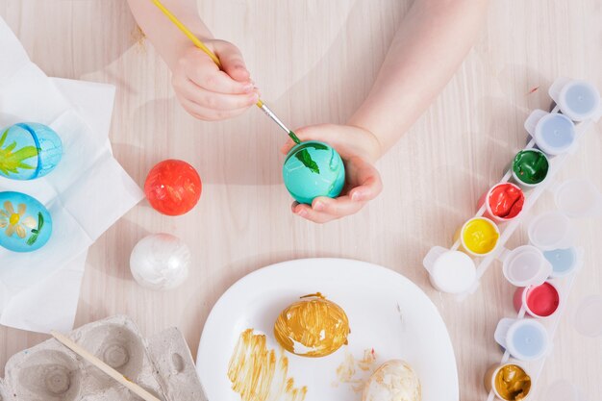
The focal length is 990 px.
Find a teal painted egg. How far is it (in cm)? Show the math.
Position in the image: (313, 171)
Opposite edges: (283, 170), (344, 173)
Apparent size = sqrt((344 - 283)^2 + (173 - 170)^2) = 61 px
Actual size: about 4.4 cm
Distance = focal length * actual size / apparent size = 990 * 4.4 / 61 = 71.4 cm
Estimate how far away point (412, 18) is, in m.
0.80
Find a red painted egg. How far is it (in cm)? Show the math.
Position in the image: (173, 187)
Opposite edges: (144, 186), (201, 188)
Apparent size = sqrt((201 - 144)^2 + (188 - 186)^2) = 57 px
Actual size: about 4.3 cm
Distance = focal length * actual size / apparent size = 990 * 4.3 / 57 = 74.7 cm
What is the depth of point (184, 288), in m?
0.77
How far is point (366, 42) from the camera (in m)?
0.81
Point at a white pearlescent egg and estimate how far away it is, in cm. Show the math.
Position in the image: (160, 262)
Opposite edges: (130, 266), (189, 257)
Apparent size = sqrt((189 - 130)^2 + (266 - 257)^2) = 60 px
Actual size: about 4.5 cm
Distance = focal length * actual size / apparent size = 990 * 4.5 / 60 = 74.2 cm
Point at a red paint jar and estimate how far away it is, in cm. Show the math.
Position in the image: (538, 300)
Opposite edges: (514, 299), (560, 300)
Apparent size = sqrt((560 - 514)^2 + (300 - 299)^2) = 46 px
Actual size: about 3.7 cm
Distance = focal length * actual size / apparent size = 990 * 3.7 / 46 = 79.6 cm
